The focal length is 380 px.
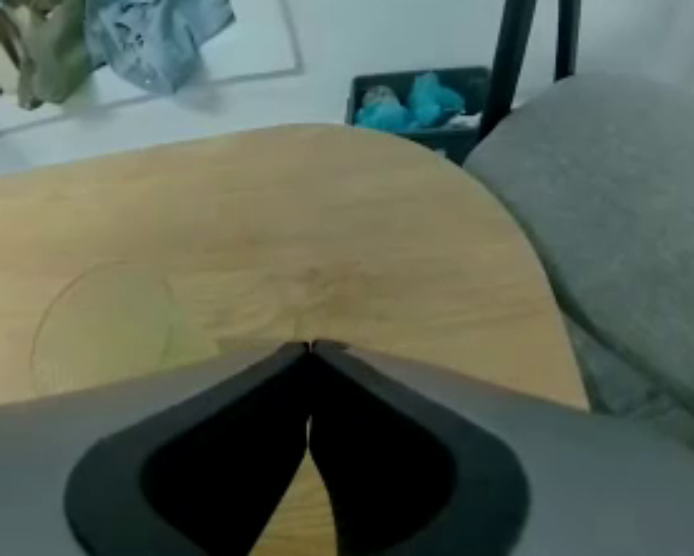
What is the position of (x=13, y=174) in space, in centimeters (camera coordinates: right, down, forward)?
(-44.9, -10.8, 39.3)

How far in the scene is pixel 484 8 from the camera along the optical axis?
1.935ft

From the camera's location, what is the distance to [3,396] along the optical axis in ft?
0.805

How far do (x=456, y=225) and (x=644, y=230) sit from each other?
14.2 centimetres

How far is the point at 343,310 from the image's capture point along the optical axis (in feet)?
0.832

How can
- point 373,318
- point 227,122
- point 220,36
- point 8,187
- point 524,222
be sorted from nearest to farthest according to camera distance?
point 373,318, point 524,222, point 8,187, point 220,36, point 227,122

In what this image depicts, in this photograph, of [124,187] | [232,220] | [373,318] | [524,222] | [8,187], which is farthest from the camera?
[8,187]

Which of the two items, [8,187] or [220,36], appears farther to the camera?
[220,36]

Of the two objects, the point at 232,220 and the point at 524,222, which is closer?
the point at 524,222

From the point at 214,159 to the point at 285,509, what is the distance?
292 millimetres

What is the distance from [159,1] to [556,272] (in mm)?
884

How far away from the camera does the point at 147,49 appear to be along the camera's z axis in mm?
588

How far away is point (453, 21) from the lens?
616mm

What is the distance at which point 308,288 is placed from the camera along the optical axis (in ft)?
0.867

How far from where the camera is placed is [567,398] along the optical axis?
8.14 inches

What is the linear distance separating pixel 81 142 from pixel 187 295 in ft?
3.047

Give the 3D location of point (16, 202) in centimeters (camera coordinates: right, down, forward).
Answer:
(-39.9, -6.4, 36.2)

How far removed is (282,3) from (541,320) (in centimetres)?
67.4

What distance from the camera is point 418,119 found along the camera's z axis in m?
0.594

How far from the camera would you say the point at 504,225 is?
26.4 cm

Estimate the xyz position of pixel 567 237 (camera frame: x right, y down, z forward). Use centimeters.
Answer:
(15.8, -2.2, 25.9)

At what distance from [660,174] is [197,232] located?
390 millimetres

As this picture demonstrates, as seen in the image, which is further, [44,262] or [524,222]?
[44,262]
